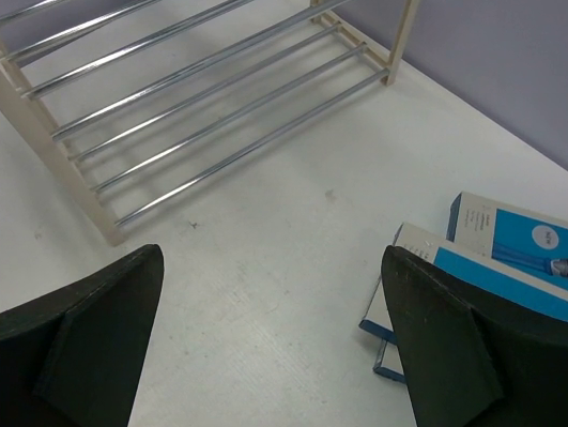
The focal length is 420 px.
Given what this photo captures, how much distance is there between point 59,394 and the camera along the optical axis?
3.16 inches

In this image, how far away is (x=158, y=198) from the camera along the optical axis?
1.689ft

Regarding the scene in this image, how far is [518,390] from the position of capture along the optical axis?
0.066 metres

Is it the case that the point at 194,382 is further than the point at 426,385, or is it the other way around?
the point at 194,382

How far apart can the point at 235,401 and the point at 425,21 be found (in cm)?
53.8

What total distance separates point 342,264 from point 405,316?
0.369 meters

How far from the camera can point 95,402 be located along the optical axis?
9.6 cm

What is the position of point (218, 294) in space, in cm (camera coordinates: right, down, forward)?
(-7.2, 9.0, 46.9)

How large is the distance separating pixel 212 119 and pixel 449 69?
1.136ft

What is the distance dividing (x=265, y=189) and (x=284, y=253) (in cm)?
8.9

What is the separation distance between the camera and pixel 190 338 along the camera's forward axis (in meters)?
0.446

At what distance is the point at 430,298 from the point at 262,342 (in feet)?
1.206

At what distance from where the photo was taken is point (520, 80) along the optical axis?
526mm

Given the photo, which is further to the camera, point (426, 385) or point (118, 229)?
point (118, 229)

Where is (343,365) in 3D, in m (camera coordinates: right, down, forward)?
(0.061, 0.154, 0.436)

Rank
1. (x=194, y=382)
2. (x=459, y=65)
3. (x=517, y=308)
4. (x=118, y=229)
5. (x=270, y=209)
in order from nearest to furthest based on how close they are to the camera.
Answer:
(x=517, y=308) < (x=194, y=382) < (x=118, y=229) < (x=270, y=209) < (x=459, y=65)

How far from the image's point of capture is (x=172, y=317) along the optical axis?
1.497 feet

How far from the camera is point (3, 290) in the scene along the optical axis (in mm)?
465

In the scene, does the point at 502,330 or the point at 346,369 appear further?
the point at 346,369

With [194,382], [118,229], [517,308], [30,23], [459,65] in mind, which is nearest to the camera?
[517,308]

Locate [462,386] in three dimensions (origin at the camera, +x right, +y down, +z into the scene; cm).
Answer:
(3.6, 3.4, 8.6)

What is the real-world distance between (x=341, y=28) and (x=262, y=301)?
17.94 inches

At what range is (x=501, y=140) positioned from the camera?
57.4 centimetres
